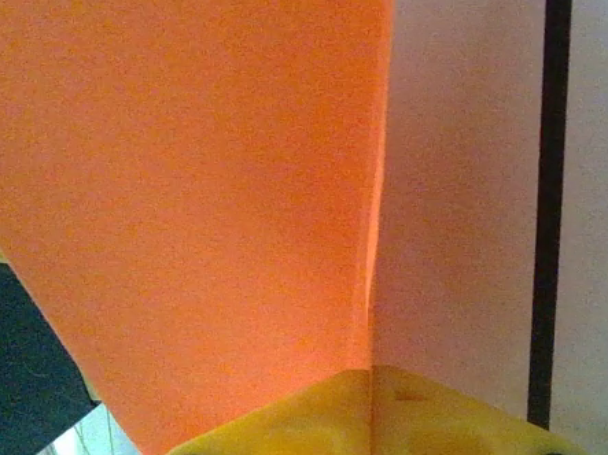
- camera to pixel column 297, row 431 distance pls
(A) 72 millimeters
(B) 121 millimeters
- A
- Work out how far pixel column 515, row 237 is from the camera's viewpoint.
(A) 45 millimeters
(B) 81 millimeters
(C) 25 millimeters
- B
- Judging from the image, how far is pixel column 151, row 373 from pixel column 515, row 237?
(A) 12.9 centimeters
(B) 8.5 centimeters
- B
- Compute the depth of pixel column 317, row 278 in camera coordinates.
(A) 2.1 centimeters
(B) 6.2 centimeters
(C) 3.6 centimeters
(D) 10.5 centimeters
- D
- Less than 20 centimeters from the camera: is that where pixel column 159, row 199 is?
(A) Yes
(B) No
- A
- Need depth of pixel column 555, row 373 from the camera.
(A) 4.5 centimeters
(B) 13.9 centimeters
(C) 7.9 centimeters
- C
